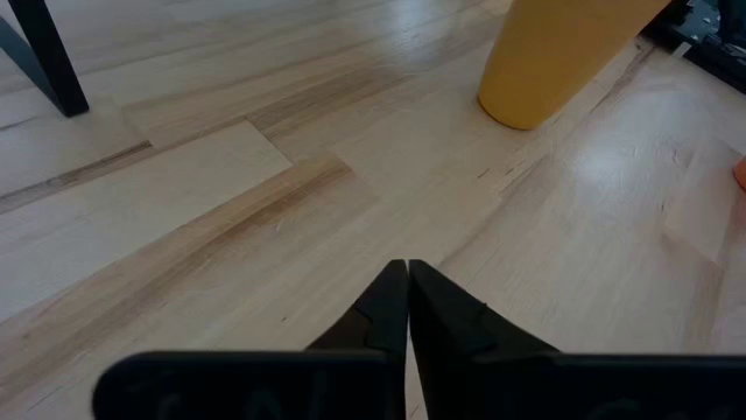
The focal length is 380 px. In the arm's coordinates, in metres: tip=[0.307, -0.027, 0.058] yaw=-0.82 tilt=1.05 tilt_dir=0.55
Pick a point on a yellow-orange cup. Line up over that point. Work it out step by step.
Yellow-orange cup: pixel (563, 36)
Going straight down, the gripper lands at: (348, 353)
Error right in the image ≈ 0.097 m
Error up in the image ≈ 0.164 m
Image right, in the arm's axes = (cos(yaw), sin(yaw)) = (cos(-0.82), sin(-0.82)) = (0.682, -0.731)
Image up, in the arm's axes = (-sin(yaw), cos(yaw)) = (0.731, 0.682)
Move = error right · image right + error up · image up = 0.097 · (0.682, -0.731) + 0.164 · (0.731, 0.682) = (0.186, 0.041) m
Goal = tip + move = (0.307, -0.027) + (0.186, 0.041) = (0.493, 0.014) m
Distance to move = √(0.186² + 0.041²) = 0.190 m
Lined up before the move (within 0.02 m)? 0.190 ≥ 0.02, so no
